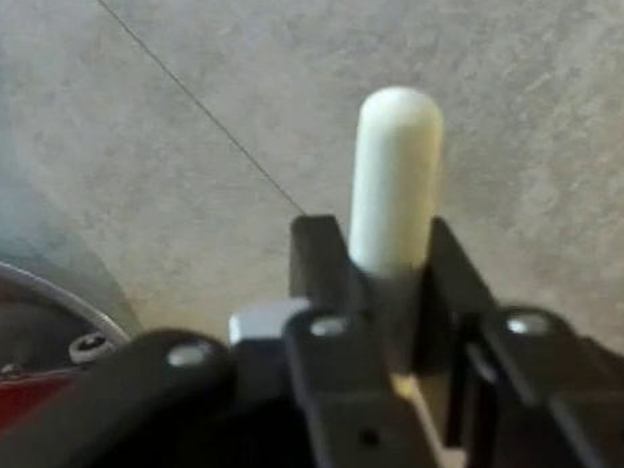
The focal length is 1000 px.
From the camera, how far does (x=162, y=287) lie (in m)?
0.42

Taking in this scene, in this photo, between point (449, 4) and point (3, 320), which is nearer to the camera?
point (449, 4)

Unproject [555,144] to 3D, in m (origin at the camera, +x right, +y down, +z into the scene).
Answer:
(0.090, -0.034, 0.386)

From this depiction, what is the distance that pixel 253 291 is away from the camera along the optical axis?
42.1 centimetres

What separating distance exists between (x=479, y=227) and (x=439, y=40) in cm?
7.7

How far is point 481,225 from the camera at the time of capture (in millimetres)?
401

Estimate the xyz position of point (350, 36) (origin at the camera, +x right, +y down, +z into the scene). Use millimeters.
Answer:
(14, -74, 375)

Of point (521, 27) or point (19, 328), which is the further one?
point (19, 328)

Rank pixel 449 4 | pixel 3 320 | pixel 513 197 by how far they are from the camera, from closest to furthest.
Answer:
pixel 449 4 < pixel 513 197 < pixel 3 320

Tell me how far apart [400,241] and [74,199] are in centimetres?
28.5

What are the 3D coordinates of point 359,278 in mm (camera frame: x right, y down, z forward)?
(7, 6, 149)

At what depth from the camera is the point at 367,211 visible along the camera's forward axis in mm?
148

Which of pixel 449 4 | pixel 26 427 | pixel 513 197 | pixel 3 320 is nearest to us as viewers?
pixel 26 427

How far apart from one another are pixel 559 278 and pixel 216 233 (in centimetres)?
13.6

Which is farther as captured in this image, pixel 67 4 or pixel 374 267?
pixel 67 4

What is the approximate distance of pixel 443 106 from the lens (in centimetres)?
38.3

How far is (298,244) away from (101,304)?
28.2 cm

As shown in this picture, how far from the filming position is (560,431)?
0.10m

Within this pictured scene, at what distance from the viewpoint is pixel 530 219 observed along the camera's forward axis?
398mm

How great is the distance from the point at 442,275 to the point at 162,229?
0.900ft

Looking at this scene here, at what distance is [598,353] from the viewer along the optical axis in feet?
0.44

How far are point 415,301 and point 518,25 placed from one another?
0.24 meters

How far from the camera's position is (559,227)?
399 millimetres
